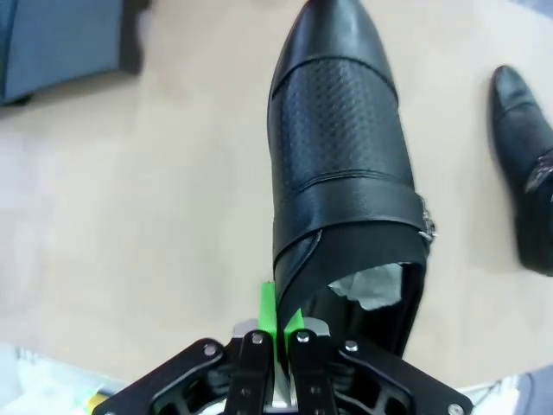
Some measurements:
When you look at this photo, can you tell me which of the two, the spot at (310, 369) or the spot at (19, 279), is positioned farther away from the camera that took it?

The spot at (19, 279)

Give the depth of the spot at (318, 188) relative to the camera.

~0.120m

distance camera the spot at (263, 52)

~0.347m

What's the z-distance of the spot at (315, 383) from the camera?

~0.080m

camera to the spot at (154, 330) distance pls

~0.336m

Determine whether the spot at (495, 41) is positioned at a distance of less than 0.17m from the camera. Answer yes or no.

No

